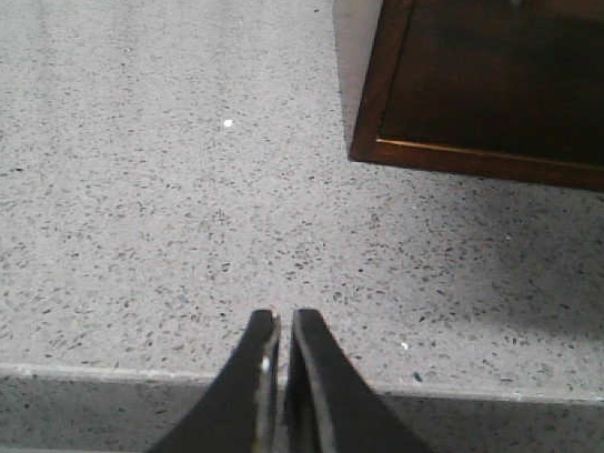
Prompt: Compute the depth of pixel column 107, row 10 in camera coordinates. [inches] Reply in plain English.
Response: Pixel column 107, row 10 lies at roughly 16.0 in from the camera.

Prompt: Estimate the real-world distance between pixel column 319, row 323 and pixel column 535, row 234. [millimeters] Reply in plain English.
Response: A string stretched from pixel column 319, row 323 to pixel column 535, row 234 would measure 166 mm.

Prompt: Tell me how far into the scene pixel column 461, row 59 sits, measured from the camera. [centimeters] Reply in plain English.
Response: The distance between the lens and pixel column 461, row 59 is 22.4 cm.

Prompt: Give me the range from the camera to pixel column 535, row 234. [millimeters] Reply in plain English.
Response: Relative to the camera, pixel column 535, row 234 sits at a depth of 240 mm.

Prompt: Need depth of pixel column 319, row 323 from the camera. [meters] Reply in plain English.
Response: From the lens, pixel column 319, row 323 is about 0.106 m away.

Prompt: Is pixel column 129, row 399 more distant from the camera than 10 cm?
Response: yes

